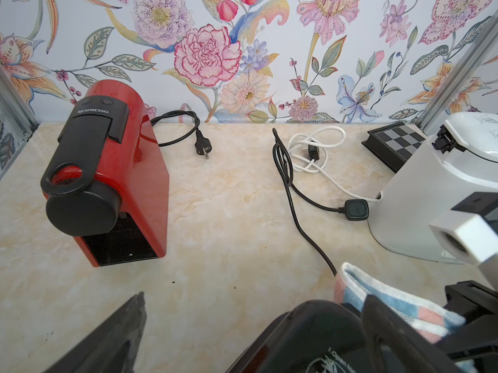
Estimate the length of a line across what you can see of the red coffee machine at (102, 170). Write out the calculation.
True size ≈ 24.7 cm
Opposite edges: (90, 87), (117, 263)
Size in the image = √((117 − 90)² + (263 − 87)²) = 178 px
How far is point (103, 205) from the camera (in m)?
0.22
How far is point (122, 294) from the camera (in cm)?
32.4
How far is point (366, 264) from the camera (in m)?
0.41
